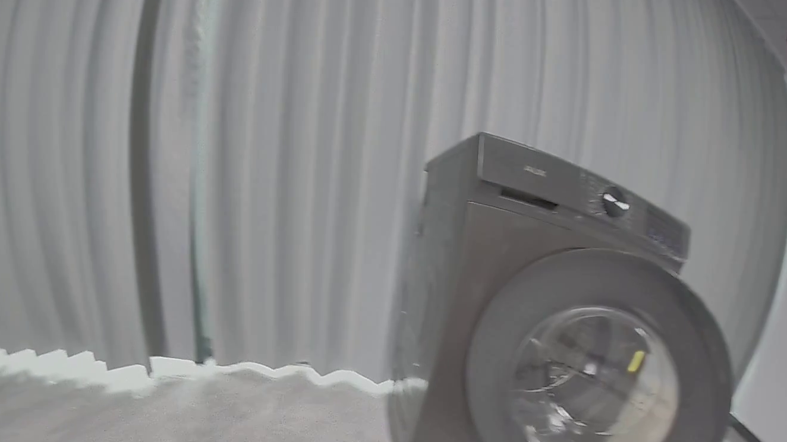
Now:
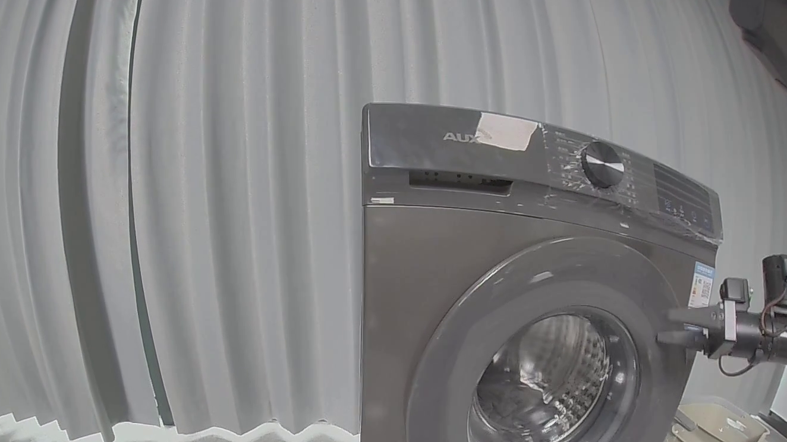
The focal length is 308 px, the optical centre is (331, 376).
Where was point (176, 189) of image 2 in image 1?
[243, 141]
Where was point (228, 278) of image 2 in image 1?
[284, 229]
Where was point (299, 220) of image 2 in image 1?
[356, 187]
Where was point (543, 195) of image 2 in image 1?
[575, 216]
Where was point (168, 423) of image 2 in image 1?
[204, 358]
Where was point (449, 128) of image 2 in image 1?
[529, 162]
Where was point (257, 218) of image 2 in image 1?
[320, 180]
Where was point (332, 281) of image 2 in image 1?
[378, 243]
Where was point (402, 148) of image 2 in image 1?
[499, 169]
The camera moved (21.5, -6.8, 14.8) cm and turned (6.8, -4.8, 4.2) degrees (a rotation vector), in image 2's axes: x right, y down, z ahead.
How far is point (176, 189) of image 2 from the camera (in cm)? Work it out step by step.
Same point in image 1: (243, 141)
Lens distortion: too large to triangulate
Depth ~ 80.1 cm
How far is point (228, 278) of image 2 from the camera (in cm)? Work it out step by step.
Same point in image 1: (284, 229)
Lens distortion: too large to triangulate
Depth ~ 91.2 cm
